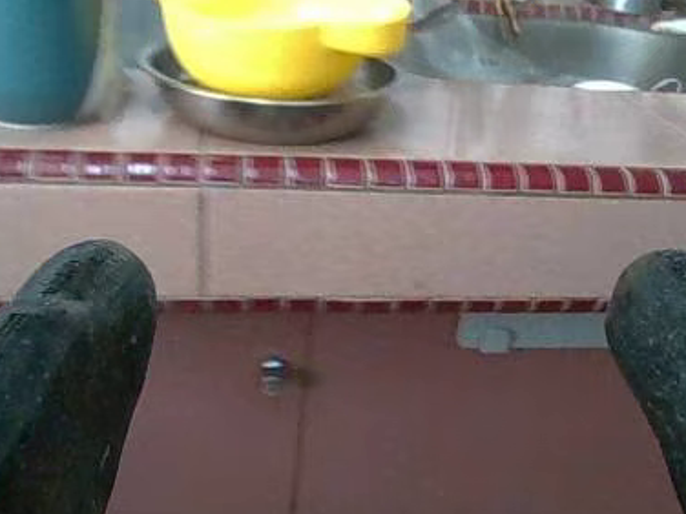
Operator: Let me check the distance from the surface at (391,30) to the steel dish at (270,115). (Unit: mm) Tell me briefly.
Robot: Close to 69 mm.
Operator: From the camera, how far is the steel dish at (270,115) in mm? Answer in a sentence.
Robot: It's about 347 mm away.
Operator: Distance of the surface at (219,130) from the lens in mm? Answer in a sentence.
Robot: The surface at (219,130) sits about 358 mm away.
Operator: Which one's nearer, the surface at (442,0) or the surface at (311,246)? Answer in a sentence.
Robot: The nearer one is the surface at (311,246).
